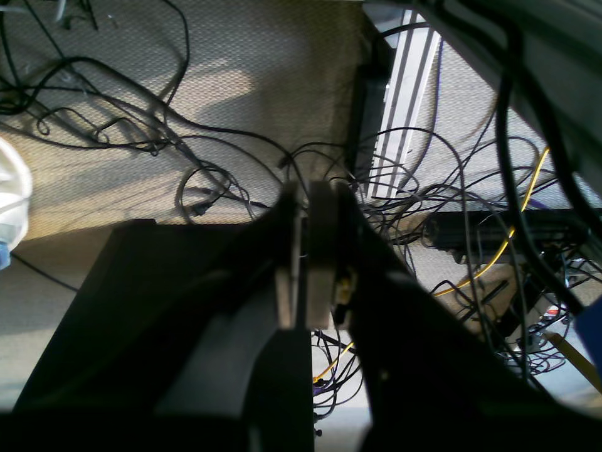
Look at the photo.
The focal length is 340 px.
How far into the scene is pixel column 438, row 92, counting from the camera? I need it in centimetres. Around 64 centimetres.
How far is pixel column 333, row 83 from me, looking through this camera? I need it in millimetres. Roughly 624 millimetres from the viewpoint.
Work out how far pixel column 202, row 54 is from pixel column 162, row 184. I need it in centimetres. Somewhere around 31 centimetres.
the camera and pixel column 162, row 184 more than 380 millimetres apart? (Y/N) Y
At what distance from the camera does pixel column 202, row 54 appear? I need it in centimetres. It's 61 centimetres away.
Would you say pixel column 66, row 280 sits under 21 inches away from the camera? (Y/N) N
